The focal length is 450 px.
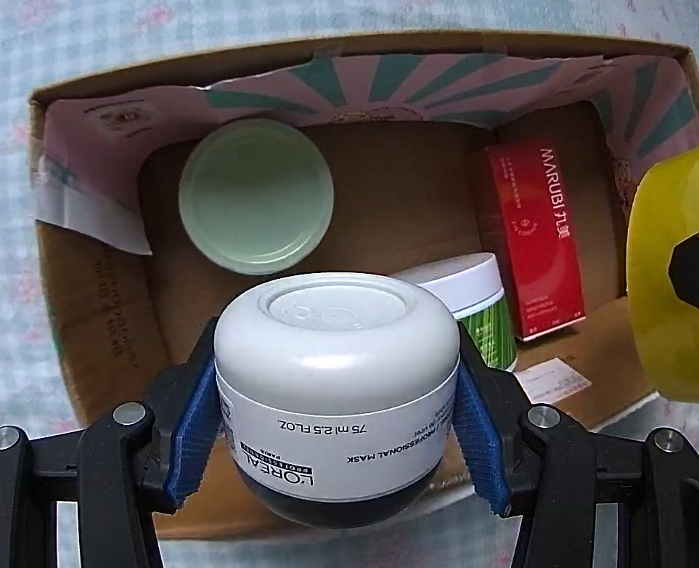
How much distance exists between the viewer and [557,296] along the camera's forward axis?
223 mm

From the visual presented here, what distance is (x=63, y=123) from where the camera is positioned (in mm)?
132

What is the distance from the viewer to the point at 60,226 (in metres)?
0.135

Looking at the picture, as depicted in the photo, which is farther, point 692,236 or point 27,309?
point 27,309

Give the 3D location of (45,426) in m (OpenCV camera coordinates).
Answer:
(-0.183, 0.095, 0.219)

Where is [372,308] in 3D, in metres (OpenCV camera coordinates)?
(0.005, 0.005, 0.099)

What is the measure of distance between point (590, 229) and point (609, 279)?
38mm

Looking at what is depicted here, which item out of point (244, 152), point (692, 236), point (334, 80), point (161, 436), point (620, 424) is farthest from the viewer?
point (620, 424)

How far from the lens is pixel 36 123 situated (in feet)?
0.394

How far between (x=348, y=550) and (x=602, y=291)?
237mm

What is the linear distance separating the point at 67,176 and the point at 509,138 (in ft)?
0.759

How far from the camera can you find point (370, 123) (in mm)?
231

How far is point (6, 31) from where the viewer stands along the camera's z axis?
0.191 metres

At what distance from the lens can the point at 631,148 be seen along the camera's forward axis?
0.236m

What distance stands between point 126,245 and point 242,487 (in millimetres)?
117

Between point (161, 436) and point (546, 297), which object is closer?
point (161, 436)

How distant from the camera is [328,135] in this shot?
0.228 metres

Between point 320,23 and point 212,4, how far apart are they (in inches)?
2.60

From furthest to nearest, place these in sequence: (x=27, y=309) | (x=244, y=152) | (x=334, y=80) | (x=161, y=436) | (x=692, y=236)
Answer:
(x=27, y=309), (x=244, y=152), (x=334, y=80), (x=692, y=236), (x=161, y=436)

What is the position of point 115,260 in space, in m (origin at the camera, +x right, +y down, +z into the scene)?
(-0.102, -0.008, 0.177)

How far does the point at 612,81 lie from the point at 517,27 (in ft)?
0.247

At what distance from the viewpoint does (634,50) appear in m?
0.164
